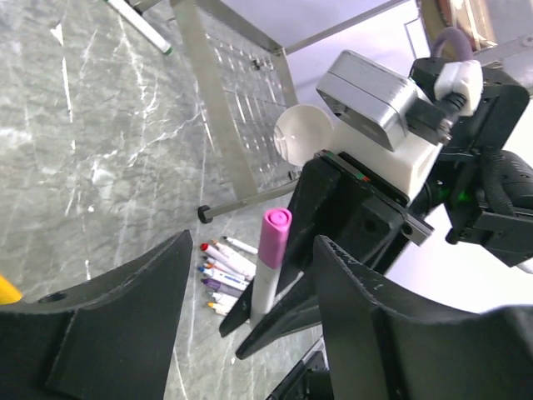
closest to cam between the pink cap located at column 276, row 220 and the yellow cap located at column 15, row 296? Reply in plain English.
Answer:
The closer one is the pink cap.
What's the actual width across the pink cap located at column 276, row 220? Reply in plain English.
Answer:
That'd be about 11mm.
